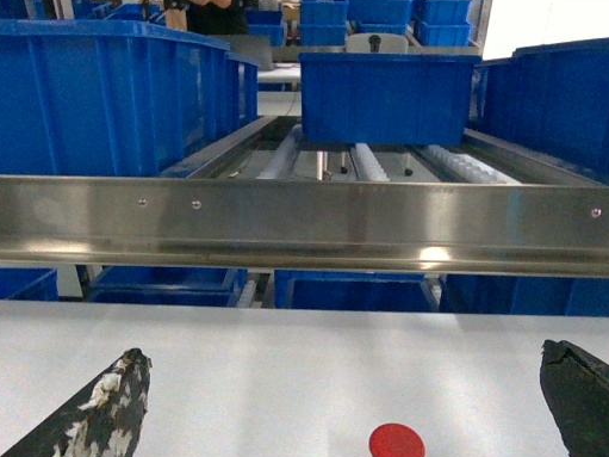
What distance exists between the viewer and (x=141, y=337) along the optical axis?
1.772ft

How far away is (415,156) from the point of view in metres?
0.971

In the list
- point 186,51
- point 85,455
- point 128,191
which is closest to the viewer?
point 85,455

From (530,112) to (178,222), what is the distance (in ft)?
2.154

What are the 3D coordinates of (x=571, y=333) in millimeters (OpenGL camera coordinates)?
(309, -122, -549)

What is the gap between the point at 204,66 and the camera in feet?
2.444

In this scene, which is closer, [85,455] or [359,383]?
[85,455]

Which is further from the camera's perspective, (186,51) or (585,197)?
(186,51)

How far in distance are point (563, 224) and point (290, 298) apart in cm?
71.6

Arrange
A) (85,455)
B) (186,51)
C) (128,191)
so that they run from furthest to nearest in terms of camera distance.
(186,51)
(128,191)
(85,455)

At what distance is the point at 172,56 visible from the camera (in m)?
0.575

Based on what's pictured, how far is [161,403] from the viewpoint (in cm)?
44.9

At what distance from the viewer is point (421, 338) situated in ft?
1.761

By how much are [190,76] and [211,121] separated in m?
0.136

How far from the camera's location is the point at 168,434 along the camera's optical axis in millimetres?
416

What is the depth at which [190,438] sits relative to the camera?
1.351 ft

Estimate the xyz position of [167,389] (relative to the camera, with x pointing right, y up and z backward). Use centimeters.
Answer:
(-13.5, -15.9, -46.6)

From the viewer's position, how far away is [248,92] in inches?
44.99

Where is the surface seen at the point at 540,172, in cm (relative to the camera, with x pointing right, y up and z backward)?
(31.6, 7.5, -64.7)

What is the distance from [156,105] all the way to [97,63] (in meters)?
0.078

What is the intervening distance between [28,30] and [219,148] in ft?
1.047

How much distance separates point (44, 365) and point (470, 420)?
16.98 inches

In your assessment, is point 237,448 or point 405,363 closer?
point 237,448
